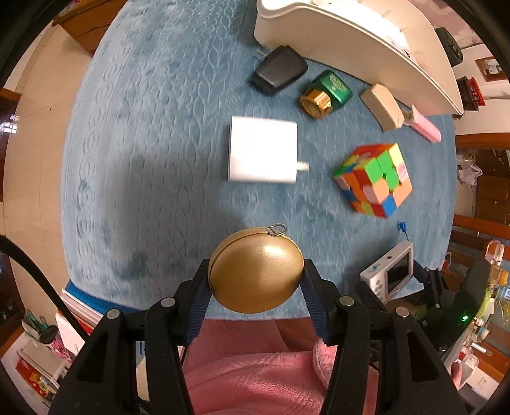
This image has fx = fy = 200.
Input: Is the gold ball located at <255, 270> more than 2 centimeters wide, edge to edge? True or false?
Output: True
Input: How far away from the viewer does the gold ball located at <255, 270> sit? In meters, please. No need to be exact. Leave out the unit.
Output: 0.09
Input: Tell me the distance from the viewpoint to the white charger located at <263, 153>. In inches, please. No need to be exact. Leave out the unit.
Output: 6
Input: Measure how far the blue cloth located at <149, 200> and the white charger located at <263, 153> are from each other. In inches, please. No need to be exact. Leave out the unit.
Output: 4
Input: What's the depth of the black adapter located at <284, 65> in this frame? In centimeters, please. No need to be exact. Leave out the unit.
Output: 15
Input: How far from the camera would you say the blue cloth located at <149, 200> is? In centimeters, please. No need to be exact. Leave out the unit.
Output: 17
